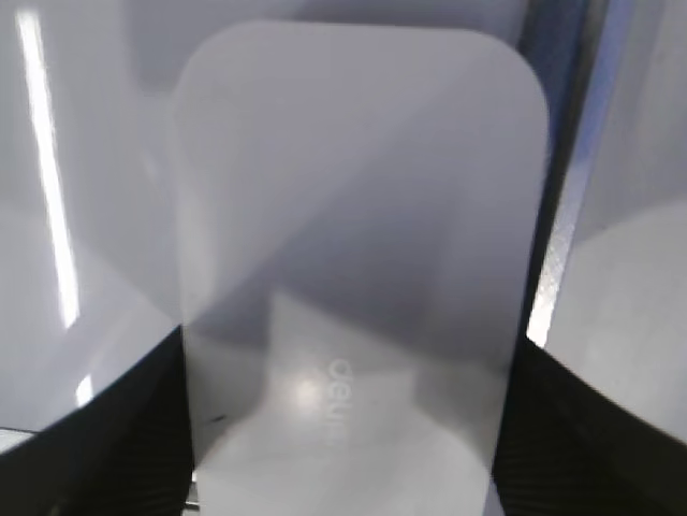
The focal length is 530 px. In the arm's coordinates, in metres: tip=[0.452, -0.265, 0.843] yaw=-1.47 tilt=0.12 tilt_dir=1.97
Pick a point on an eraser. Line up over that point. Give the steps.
Eraser: at (354, 270)
Where the gripper would land: (340, 349)
Offset right in the picture ≈ 0.004 m
Offset up in the picture ≈ 0.032 m
Picture right, in the arm's axes = (cos(yaw), sin(yaw)) = (cos(-1.47), sin(-1.47)) = (0.101, -0.995)
Picture up, in the arm's axes = (-sin(yaw), cos(yaw)) = (0.995, 0.101)
Move = offset right * picture right + offset up * picture up = 0.004 * (0.101, -0.995) + 0.032 * (0.995, 0.101) = (0.032, -0.001) m
Goal = tip + move = (0.452, -0.265) + (0.032, -0.001) = (0.484, -0.266) m
Length of the move = sqrt(0.032^2 + (-0.001)^2) = 0.032 m
Already lined up (within 0.02 m)? 0.032 >= 0.02, so no
